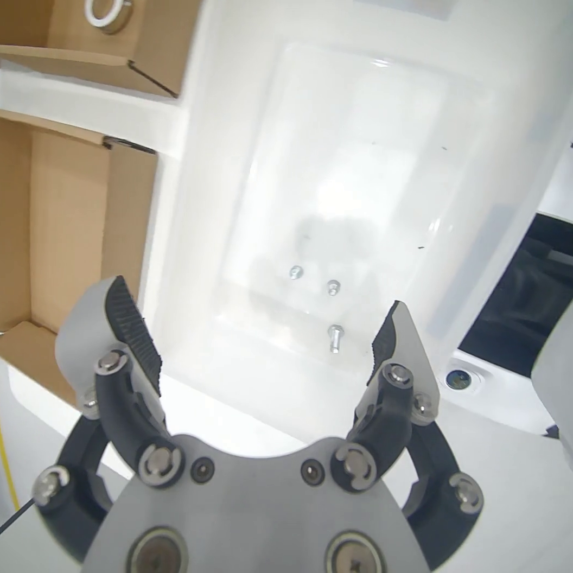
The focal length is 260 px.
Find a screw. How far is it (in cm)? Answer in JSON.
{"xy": [337, 331], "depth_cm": 25.4}
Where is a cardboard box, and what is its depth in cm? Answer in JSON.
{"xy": [62, 197], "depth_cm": 32.5}
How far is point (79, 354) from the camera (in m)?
0.08
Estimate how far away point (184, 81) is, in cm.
24.2
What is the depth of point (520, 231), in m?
0.20
